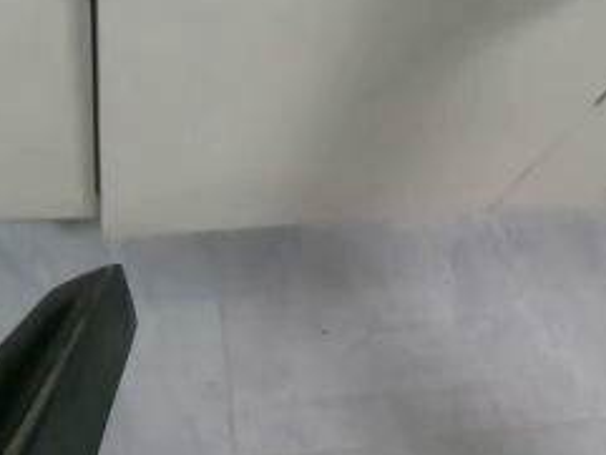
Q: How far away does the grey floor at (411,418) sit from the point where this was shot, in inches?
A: About 34.0 inches from the camera.
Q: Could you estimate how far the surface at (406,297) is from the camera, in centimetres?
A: About 92.9 centimetres from the camera.
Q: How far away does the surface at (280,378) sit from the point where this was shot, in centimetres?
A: Maybe 85.5 centimetres.
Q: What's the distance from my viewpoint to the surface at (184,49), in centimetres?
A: Roughly 56.3 centimetres from the viewpoint.
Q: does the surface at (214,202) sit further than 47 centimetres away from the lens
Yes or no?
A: Yes
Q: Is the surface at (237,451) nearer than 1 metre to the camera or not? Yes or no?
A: Yes
